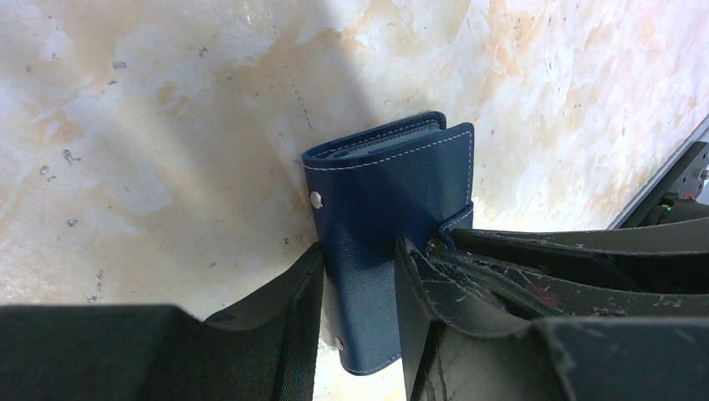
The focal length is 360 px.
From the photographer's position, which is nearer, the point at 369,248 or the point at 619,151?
the point at 369,248

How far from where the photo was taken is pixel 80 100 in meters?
0.10

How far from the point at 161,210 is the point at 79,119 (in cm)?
3.3

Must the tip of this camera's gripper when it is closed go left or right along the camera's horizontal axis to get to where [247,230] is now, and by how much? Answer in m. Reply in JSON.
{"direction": "left", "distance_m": 0.041}

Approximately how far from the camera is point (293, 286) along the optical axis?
0.311 ft

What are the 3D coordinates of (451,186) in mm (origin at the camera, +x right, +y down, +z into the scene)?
(40, -6, 158)

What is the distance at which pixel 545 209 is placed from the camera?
0.812ft

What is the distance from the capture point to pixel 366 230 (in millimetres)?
139

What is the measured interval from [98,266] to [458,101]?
15.6 cm

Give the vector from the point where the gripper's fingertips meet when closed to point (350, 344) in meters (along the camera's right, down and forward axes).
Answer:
(-0.004, 0.044, 0.009)

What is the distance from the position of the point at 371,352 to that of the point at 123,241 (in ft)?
0.36

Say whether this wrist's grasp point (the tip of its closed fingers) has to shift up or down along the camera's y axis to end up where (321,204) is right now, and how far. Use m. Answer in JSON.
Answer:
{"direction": "up", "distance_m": 0.018}

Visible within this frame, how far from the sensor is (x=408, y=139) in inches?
5.65

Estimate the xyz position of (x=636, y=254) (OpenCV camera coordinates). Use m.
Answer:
(0.079, 0.015, 0.102)

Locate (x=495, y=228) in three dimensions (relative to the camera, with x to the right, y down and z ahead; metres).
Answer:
(0.082, 0.017, 0.220)

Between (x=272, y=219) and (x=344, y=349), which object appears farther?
(x=344, y=349)

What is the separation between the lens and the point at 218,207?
0.12 metres

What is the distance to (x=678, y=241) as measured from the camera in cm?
9.7

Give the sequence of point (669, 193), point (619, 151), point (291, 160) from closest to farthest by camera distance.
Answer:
point (291, 160)
point (619, 151)
point (669, 193)

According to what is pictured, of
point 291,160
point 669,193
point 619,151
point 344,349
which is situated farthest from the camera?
point 669,193

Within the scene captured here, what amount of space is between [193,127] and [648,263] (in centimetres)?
13.9

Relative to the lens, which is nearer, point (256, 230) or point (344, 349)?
point (256, 230)

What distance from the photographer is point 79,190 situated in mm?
101

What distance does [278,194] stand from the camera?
0.14 metres

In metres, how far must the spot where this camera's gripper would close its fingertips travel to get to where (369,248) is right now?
0.007

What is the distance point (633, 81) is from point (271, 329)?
311 millimetres

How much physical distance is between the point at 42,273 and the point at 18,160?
3.3 cm
